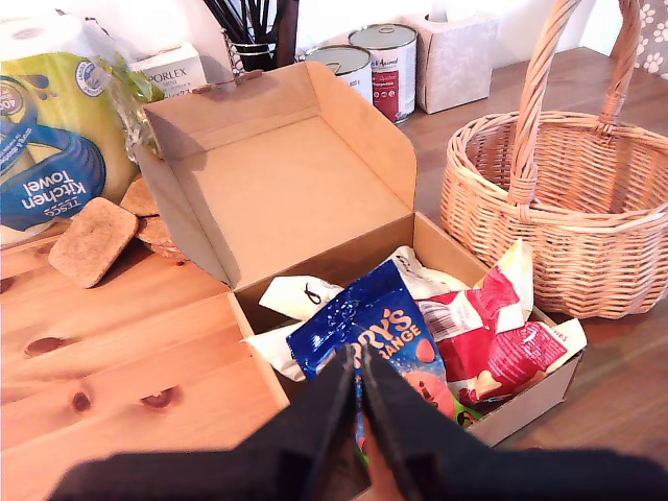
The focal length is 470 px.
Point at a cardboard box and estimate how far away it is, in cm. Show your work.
Position in the image: (453, 77)
Edges: (449, 22), (464, 102)
Span in pixels = √((464 − 449)² + (102 − 22)²) = 81 px
Actual span ≈ 11.0 cm
Distance from the camera = focal length × actual span ÷ span in pixels = 470 × 11.0 ÷ 81 = 63.8 cm
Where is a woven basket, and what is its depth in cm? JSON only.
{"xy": [574, 183], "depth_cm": 46.3}
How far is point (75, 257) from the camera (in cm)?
46.5
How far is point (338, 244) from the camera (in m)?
0.39
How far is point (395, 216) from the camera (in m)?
0.41
